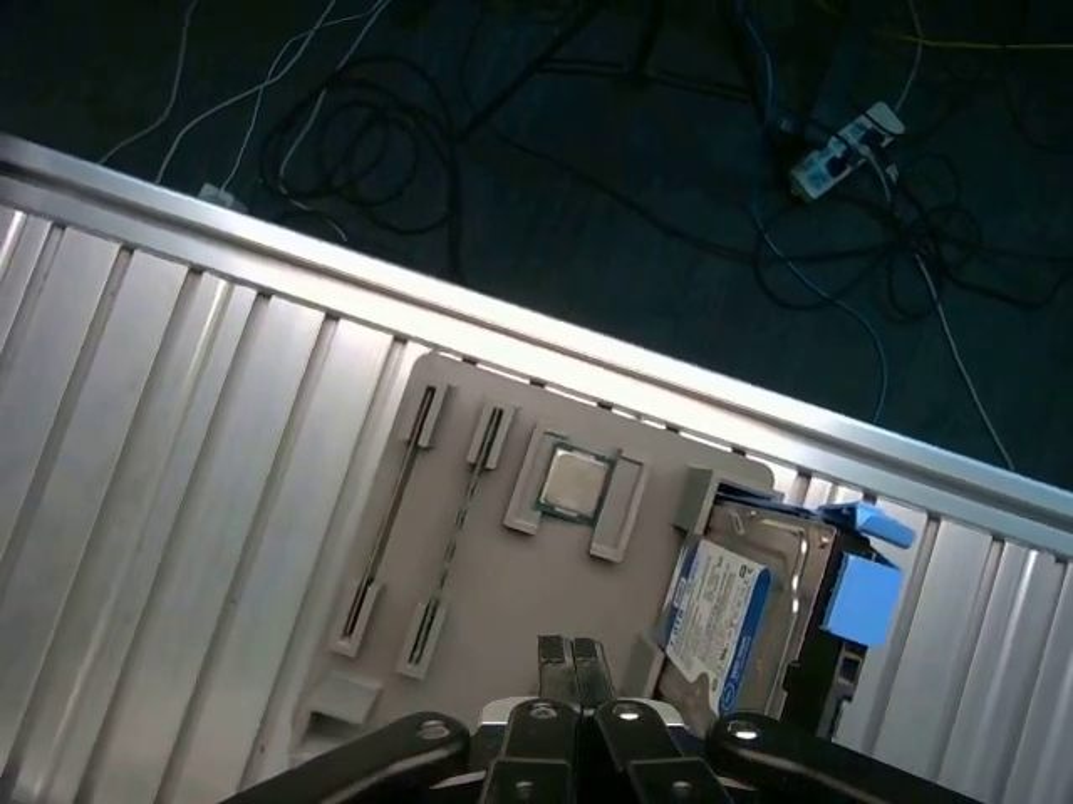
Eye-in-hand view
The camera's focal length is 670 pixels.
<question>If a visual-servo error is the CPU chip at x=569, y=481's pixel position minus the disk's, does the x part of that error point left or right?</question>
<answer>left</answer>
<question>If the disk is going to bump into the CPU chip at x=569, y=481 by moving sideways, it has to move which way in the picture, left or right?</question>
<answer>left</answer>
